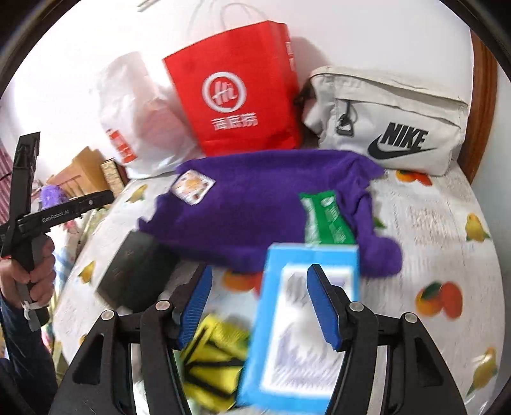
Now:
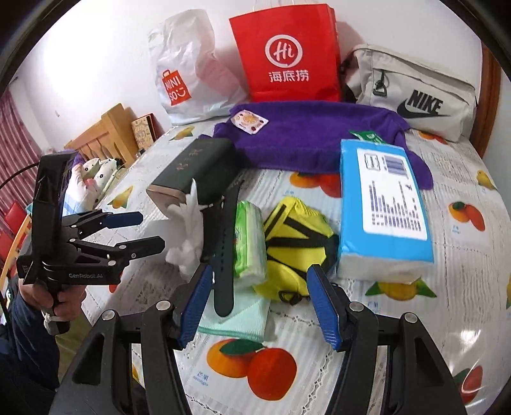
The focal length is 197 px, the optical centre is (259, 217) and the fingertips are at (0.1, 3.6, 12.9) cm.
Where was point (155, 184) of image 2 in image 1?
[102, 287]
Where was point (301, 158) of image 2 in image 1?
[231, 259]
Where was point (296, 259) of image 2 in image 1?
[219, 378]
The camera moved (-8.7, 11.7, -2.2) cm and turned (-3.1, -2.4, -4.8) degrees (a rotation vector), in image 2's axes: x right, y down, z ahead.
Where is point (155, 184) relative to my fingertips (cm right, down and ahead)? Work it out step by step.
Match in image 1: (102, 287)
Lens distortion: too large to triangulate
Estimated depth ≈ 23.5 cm
Right of the camera ≈ -14.0 cm
Down from the camera ≈ -4.4 cm
Offset = (right, down, depth) − fingertips = (-14.0, -4.4, 23.5) − (0.1, 3.6, 12.9) = (-14.1, -8.0, 10.6) cm
Would closing now pinch that exact spot? no
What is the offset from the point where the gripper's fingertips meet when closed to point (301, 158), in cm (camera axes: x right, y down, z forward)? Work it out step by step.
Match in image 1: (231, 259)
Lens distortion: small
Without the rotation = (231, 259) rotated by (3.1, 2.4, 4.8) degrees = (237, 246)
Parallax in y = 246 − 158 = 88 px
Pixels from centre = 246 − 217 = 29 px
Depth = (focal length × move down − pixels from centre × move ahead) ÷ parallax = (197 × 11.7 − 29 × (-2.2)) ÷ 88 = (2304.9 − (-63.8)) ÷ 88 = 2368.7 ÷ 88 = 26.9 cm
Right of the camera ≈ 5.9 cm
Down from the camera ≈ -8.5 cm
Offset = (right, down, depth) − fingertips = (5.9, -8.5, 26.9) − (0.1, 3.6, 12.9) = (5.8, -12.1, 14.0) cm
Would closing now pinch that exact spot? no
